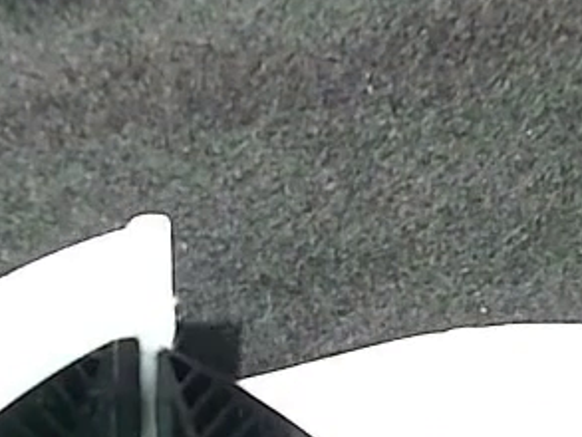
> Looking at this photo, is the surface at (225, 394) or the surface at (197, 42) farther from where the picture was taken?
surface at (197, 42)
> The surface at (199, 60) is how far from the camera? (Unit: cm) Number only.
14.8
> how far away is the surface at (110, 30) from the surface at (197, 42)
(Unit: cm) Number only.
1.4
